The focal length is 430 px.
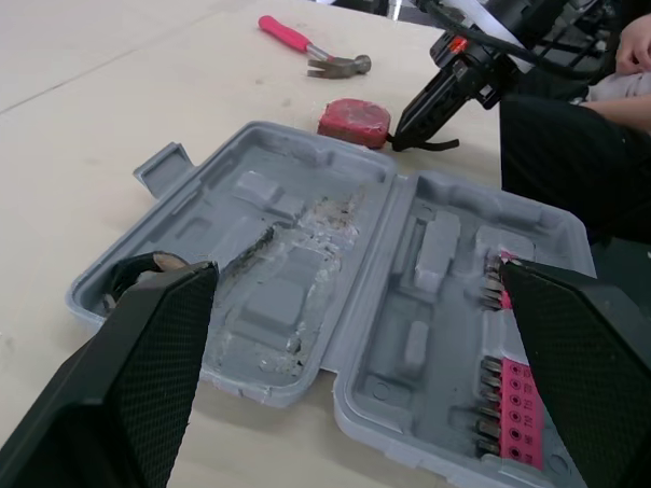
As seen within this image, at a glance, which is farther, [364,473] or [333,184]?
[333,184]

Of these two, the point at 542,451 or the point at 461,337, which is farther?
the point at 461,337

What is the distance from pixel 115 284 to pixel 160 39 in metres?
0.393

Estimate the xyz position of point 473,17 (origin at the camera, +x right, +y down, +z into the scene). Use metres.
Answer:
(0.101, -0.155, 0.288)

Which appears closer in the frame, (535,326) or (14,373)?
(535,326)

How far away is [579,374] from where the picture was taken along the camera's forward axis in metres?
0.073

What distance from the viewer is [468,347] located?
0.688 feet

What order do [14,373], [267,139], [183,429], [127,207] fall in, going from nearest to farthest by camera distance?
[183,429] → [14,373] → [127,207] → [267,139]

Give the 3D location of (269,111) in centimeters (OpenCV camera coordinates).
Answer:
(-5.2, -12.2, 39.0)

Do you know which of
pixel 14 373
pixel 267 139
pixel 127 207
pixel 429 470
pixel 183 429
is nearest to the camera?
pixel 183 429

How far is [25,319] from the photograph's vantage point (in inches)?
8.21

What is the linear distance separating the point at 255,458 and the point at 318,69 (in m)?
0.407

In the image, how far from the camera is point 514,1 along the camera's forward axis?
0.927ft

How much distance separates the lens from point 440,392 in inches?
7.51

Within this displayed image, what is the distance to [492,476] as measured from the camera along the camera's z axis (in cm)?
15.5

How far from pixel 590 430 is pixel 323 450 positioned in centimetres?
12.7

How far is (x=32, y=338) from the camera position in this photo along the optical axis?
0.660 feet

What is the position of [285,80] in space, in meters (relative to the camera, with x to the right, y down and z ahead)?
(-0.044, -0.173, 0.447)

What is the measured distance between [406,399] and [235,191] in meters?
0.165

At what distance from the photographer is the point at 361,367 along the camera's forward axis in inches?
7.42

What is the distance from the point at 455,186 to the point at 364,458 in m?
0.190

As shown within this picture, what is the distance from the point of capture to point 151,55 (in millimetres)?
454

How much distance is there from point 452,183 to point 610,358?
0.242m
